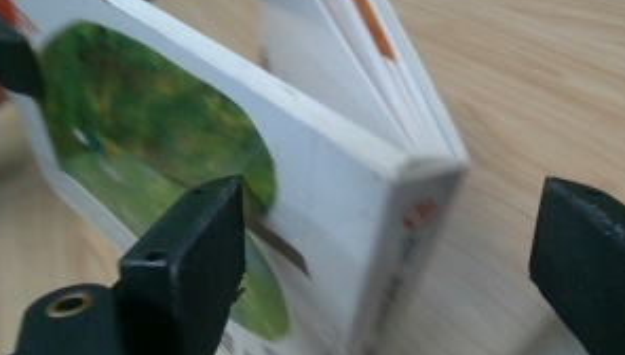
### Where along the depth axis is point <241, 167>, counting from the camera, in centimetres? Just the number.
12.3

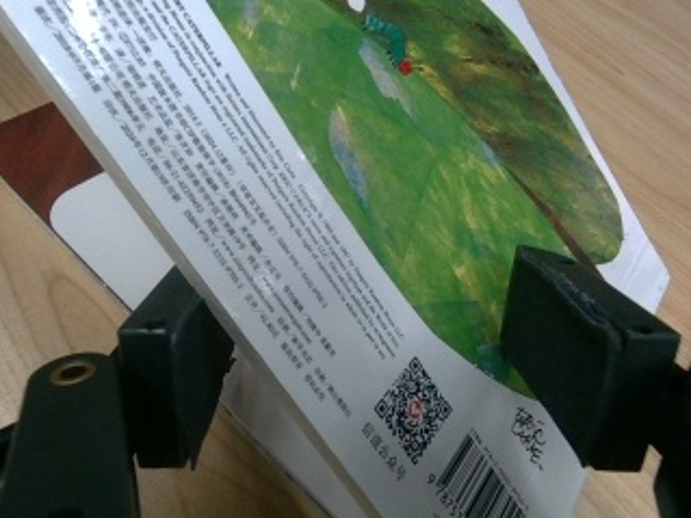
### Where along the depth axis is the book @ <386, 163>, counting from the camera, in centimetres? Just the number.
10.2

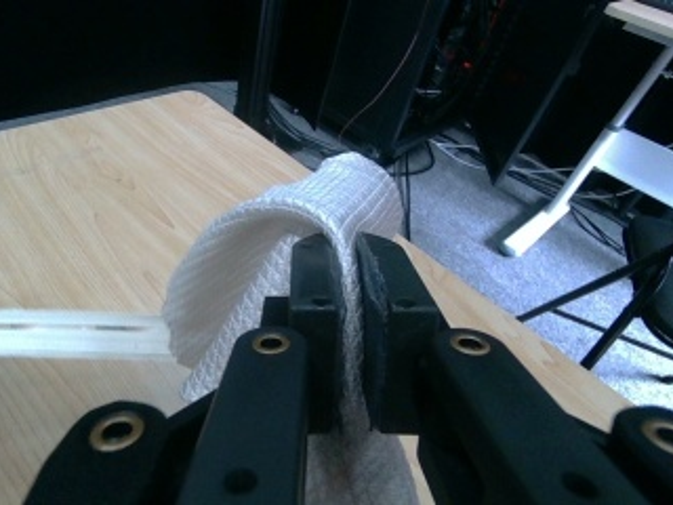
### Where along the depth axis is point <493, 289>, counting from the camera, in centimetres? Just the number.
143.5

